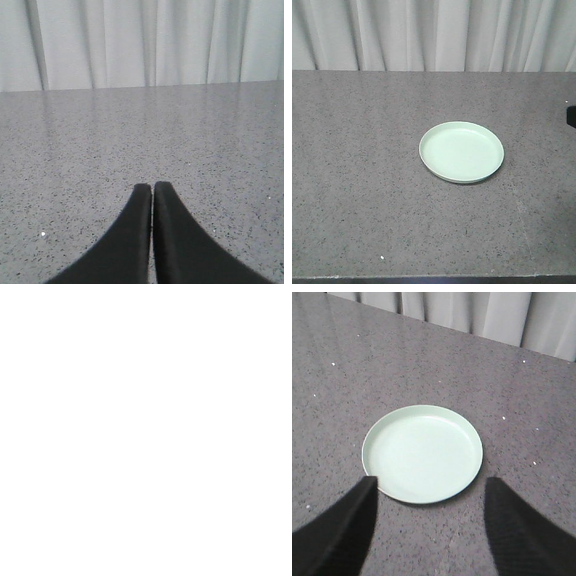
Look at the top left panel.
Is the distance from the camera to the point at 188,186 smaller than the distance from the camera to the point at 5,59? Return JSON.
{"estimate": true}
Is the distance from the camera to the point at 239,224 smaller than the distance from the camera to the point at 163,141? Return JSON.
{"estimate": true}
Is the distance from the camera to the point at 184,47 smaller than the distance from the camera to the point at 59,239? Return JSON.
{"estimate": false}
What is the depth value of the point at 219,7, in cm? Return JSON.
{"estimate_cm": 68}
